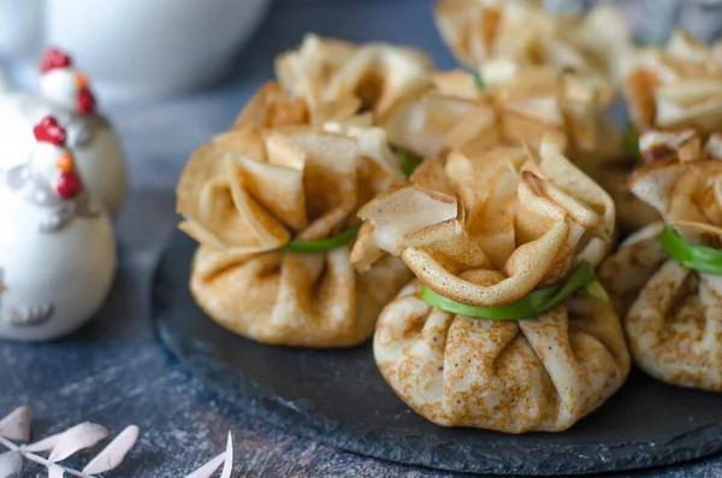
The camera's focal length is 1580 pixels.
<question>I'm trying to tell which is farther from the camera, the point at (568, 118) or the dried leaf at pixel (77, 440).</question>
<answer>the point at (568, 118)</answer>
<question>From where this photo was taken, how far away is the stuffed pancake purse at pixel (501, 282)?</question>
<answer>approx. 41.9 centimetres</answer>
<question>At what distance from the camera does the green onion string at pixel (527, 301) appear?</question>
<answer>approx. 43.7 centimetres</answer>
<question>What depth would a depth sensor at the camera report for the point at (433, 260)?</question>
<answer>approx. 42.2 centimetres</answer>
